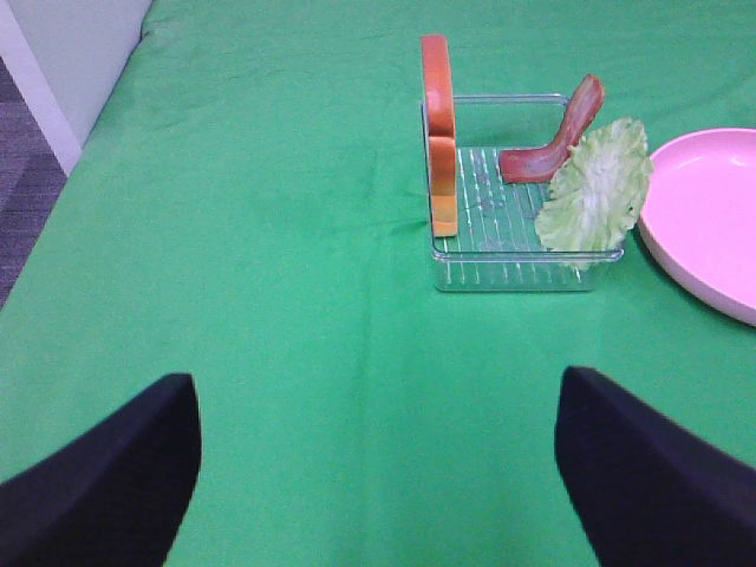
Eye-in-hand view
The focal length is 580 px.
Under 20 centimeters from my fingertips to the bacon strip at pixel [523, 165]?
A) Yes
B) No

B) No

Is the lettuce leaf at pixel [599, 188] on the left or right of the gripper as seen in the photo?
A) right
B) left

A) right

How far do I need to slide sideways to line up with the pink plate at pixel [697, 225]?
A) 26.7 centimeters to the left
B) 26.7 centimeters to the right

B) 26.7 centimeters to the right

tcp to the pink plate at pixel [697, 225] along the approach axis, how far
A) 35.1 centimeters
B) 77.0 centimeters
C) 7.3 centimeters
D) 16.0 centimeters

A) 35.1 centimeters

